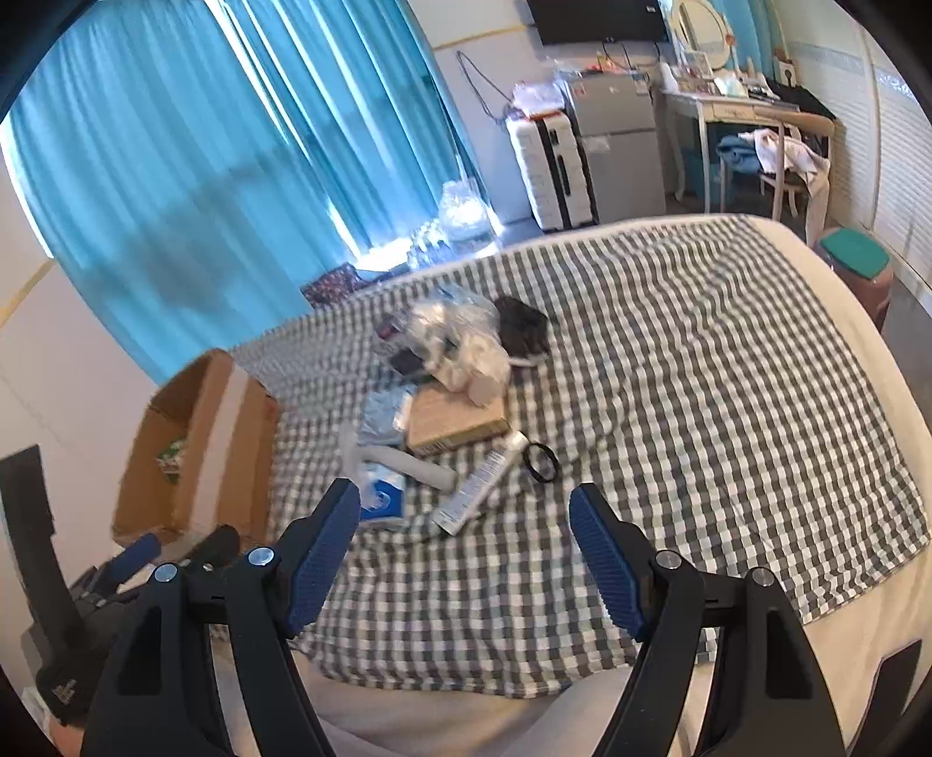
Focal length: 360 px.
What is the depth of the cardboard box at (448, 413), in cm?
36.7
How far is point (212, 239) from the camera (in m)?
1.00
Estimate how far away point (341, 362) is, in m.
0.51
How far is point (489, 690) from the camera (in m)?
0.21
